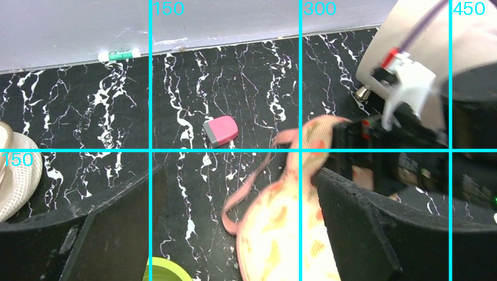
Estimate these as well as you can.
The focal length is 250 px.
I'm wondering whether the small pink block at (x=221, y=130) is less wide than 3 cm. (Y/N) N.
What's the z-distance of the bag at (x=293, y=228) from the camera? 33.4 cm from the camera.
